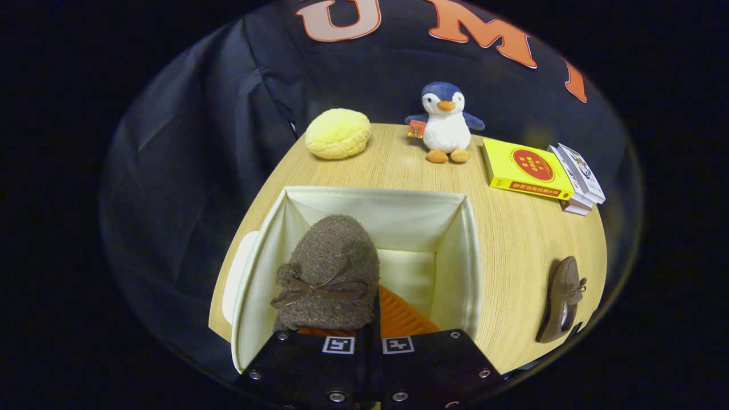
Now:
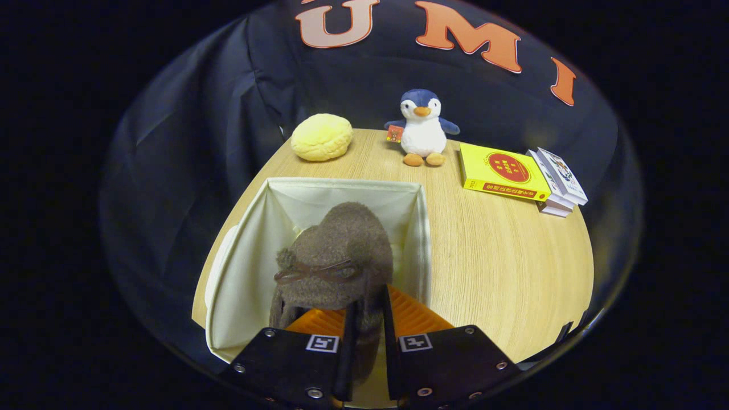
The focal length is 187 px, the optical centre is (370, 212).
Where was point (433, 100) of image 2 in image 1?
[456, 94]
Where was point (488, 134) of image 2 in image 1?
[509, 127]
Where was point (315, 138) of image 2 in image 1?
[332, 135]
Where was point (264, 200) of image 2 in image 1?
[283, 210]
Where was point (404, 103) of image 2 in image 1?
[426, 97]
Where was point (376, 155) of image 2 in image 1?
[396, 152]
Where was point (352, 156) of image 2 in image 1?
[371, 153]
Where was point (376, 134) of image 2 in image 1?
[395, 128]
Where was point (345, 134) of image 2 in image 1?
[364, 129]
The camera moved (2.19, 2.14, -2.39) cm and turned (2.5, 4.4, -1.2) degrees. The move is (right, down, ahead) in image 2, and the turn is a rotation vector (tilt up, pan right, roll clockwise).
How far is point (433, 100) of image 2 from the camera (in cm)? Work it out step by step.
Same point in image 1: (456, 94)
Lens distortion: too large to triangulate
Estimated depth ≈ 34.2 cm
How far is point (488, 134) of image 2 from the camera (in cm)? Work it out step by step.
Same point in image 1: (509, 127)
Lens distortion: too large to triangulate
Estimated depth ≈ 53.9 cm
